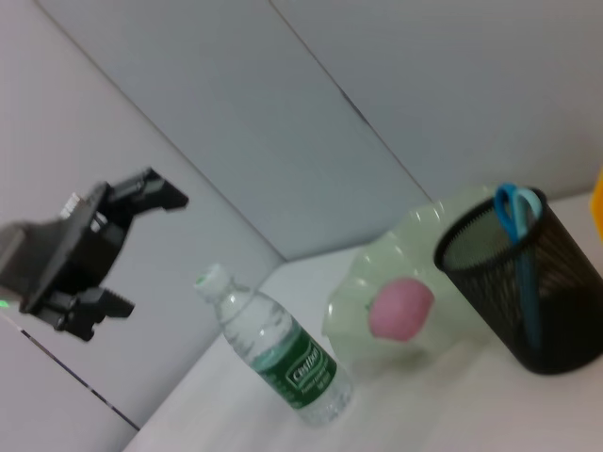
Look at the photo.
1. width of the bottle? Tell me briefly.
Looks like 5.7 centimetres.
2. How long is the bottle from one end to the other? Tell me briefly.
17.5 centimetres, roughly.
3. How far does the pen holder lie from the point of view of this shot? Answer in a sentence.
I'd estimate 36.0 centimetres.
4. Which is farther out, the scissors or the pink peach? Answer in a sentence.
I think the pink peach.
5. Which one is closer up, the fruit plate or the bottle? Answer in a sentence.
That's the bottle.
